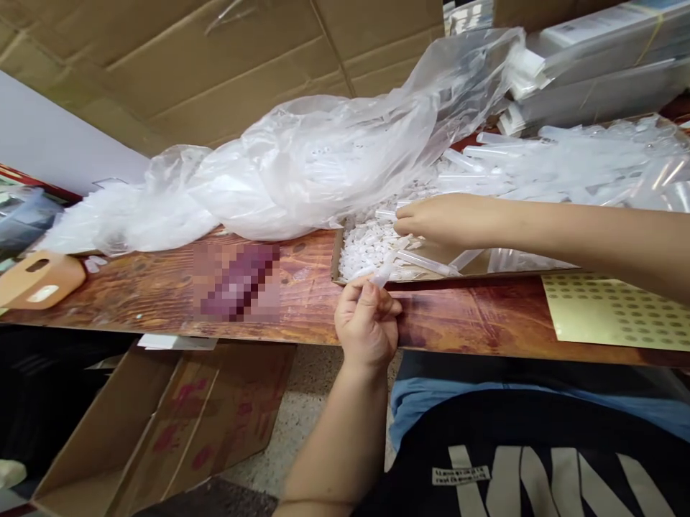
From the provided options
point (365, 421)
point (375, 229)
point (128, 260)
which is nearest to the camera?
point (365, 421)

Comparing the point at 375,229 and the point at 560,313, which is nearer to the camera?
the point at 560,313

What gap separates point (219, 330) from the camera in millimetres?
386

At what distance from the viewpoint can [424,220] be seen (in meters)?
0.21

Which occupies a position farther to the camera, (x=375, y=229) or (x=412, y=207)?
(x=375, y=229)

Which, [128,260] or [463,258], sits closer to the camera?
[463,258]

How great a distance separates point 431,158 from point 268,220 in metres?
0.28

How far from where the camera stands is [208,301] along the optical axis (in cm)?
45.6

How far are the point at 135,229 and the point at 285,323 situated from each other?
1.581ft

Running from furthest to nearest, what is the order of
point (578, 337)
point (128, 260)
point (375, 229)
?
point (128, 260) → point (375, 229) → point (578, 337)

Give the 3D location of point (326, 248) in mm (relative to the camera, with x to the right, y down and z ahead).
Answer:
(-29, -23, 396)

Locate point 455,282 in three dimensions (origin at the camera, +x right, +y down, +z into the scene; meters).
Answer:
(0.136, 0.039, 0.269)

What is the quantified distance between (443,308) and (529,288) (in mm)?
101

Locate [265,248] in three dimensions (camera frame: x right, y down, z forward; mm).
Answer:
(-136, -23, 417)

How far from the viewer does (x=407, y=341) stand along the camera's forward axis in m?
0.26

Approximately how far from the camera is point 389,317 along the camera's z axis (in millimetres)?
265

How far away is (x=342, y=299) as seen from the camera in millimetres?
253

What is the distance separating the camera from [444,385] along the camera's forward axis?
1.089ft

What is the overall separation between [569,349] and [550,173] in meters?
0.26

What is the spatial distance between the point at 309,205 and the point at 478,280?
259mm

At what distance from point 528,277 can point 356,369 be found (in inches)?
9.20

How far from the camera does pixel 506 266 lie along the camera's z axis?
0.792ft

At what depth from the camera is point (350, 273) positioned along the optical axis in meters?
0.33
